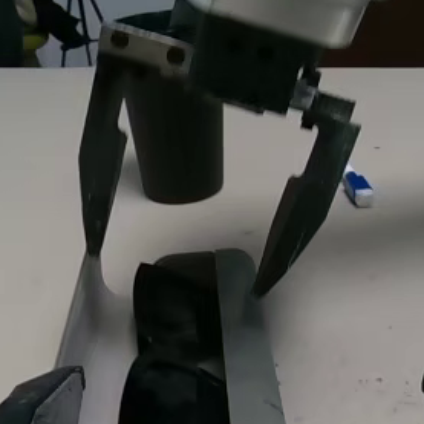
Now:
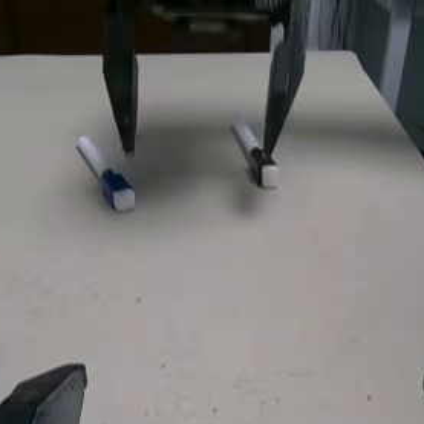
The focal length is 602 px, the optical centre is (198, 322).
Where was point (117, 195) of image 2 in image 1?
[358, 193]
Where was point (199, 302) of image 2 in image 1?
[422, 285]
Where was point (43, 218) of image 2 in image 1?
hidden
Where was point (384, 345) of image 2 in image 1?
out of view
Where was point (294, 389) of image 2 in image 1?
out of view
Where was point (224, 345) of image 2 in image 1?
out of view
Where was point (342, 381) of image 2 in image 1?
out of view
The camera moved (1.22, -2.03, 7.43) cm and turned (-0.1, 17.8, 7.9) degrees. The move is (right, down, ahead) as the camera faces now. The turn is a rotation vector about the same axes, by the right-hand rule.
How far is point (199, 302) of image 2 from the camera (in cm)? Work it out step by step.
Same point in image 1: (422, 285)
Lens distortion: small
Without the rotation = (422, 285) rotated by (0.1, -17.8, -7.9) degrees = (219, 270)
Disparity in y = 270 - 302 = -32 px
Pixels from centre = 270 - 322 = -52 px
Depth = (focal length × move down - pixels from centre × move ahead) / disparity = (602 × (-2.03) - (-52) × 7.43) / (-32) = (-1222.06 - (-386.36)) / (-32) = -835.7 / (-32) = 26.1 cm
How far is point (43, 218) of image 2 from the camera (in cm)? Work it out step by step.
Same point in image 1: hidden, so can't triangulate
Depth ≈ 32.9 cm
